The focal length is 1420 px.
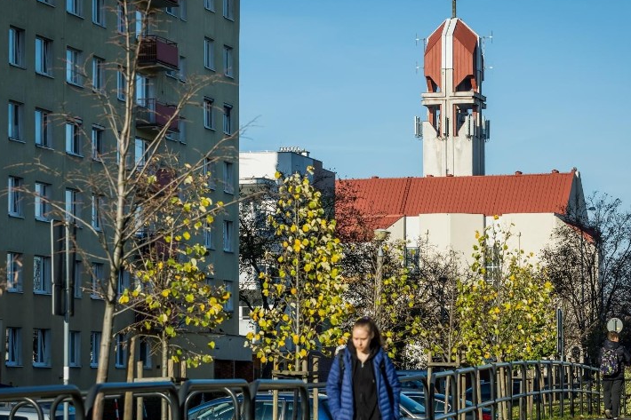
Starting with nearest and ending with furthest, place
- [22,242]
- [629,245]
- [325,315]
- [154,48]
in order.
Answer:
1. [325,315]
2. [22,242]
3. [154,48]
4. [629,245]

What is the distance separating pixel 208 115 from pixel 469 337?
108 feet

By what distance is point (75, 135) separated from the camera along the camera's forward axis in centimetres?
5426

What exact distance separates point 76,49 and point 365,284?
14138 millimetres

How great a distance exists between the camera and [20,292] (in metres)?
49.9

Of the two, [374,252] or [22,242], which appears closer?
[22,242]

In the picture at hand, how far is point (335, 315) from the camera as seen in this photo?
25.1 m

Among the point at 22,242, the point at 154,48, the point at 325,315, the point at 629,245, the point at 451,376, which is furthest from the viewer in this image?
the point at 629,245

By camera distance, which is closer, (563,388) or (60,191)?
(563,388)

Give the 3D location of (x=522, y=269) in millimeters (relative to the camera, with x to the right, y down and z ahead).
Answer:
(5867, 1690, 40201)

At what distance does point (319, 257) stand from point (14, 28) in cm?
2823

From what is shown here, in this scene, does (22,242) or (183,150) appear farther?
(183,150)

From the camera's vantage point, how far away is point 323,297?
81.8ft

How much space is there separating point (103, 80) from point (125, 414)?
42812mm

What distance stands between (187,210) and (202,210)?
0.82 m

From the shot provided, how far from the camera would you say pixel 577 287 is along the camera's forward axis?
72.5m

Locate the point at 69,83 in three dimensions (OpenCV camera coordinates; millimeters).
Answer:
(-9227, -4738, 53534)

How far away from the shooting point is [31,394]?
8.68 m

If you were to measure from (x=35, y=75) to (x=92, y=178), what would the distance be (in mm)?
33636

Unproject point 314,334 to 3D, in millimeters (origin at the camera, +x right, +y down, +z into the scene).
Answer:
(-24, 2214, 25248)

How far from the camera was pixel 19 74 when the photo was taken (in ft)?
165

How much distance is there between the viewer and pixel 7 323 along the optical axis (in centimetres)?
4900

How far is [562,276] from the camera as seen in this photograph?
71.3 m
